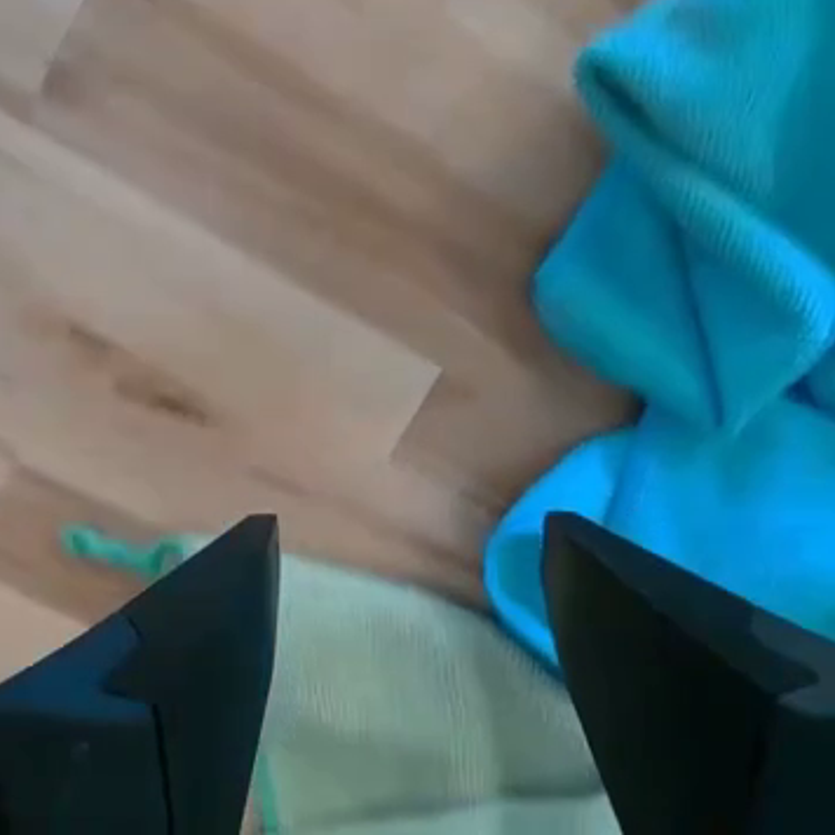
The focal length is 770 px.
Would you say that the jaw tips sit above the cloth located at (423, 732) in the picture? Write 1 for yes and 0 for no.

1

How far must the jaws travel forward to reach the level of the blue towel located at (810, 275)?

10.5 centimeters

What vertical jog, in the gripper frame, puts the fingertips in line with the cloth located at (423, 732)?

down: 11.9 centimeters

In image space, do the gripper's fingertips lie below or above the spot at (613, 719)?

above

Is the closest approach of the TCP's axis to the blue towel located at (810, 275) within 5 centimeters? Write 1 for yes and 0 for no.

0

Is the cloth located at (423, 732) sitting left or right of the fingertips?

right

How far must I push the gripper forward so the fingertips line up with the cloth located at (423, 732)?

9.0 centimeters

